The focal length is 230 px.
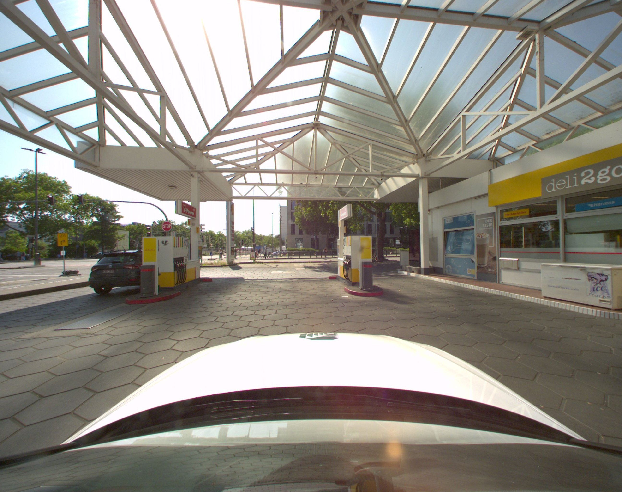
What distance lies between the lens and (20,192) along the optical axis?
156ft

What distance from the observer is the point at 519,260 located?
7804 mm

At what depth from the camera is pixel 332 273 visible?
45.6 ft

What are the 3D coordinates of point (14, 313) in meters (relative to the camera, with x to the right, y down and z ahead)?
(-7.54, 1.71, 5.84)

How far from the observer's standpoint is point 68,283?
11508 millimetres

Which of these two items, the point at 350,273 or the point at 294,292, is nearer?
the point at 294,292

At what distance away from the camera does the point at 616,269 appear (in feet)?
16.5

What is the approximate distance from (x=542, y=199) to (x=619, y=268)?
2810 millimetres

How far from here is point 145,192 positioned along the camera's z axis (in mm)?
13677

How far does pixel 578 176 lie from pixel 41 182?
274 ft

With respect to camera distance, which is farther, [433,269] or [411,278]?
[433,269]

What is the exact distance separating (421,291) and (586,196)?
5.59 m

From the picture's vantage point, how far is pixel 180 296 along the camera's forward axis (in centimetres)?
744

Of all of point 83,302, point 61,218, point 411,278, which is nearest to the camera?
point 83,302

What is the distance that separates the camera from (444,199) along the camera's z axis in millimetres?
11250

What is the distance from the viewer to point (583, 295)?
17.8ft

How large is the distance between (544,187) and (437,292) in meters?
4.19

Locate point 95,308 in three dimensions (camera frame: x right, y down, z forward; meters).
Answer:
(-5.70, 1.64, 6.04)

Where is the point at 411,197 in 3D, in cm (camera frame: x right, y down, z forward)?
(673, -328, 1630)

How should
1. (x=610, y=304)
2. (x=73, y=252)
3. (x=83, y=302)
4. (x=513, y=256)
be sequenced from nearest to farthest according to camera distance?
(x=610, y=304), (x=83, y=302), (x=513, y=256), (x=73, y=252)

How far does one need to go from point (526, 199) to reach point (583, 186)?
1.71 m

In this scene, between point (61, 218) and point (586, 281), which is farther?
point (61, 218)

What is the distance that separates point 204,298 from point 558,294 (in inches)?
382
